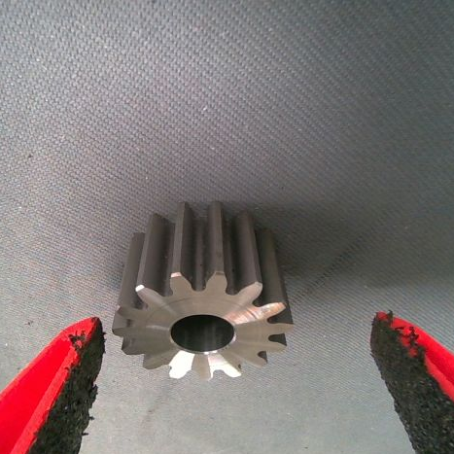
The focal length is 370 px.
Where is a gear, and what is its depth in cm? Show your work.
Location: (203, 306)
Edges: (120, 293), (284, 289)
Size in the image = √((284 − 120)² + (293 − 289)²) = 164 px
Actual size ≈ 3.6 cm
Depth = focal length × actual size ÷ size in the image = 370 × 3.6 ÷ 164 = 8.1 cm
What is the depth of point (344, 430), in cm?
17.7
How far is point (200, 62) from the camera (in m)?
0.072
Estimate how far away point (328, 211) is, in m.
0.095
